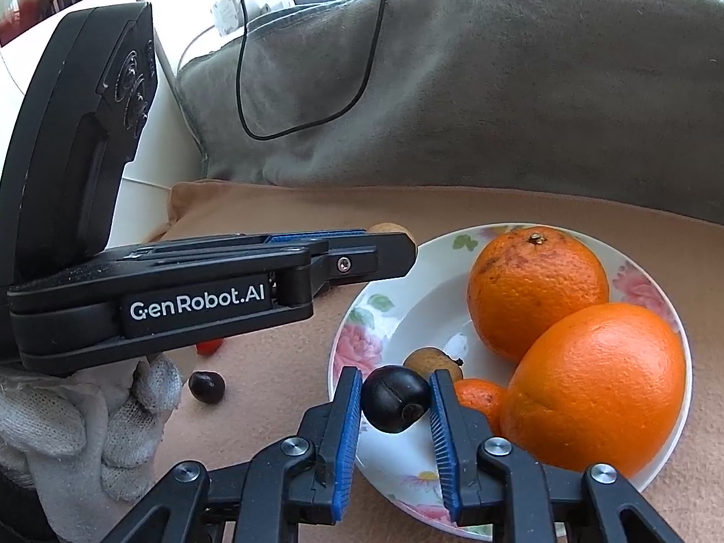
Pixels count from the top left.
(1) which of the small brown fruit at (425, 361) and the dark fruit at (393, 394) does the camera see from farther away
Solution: the small brown fruit
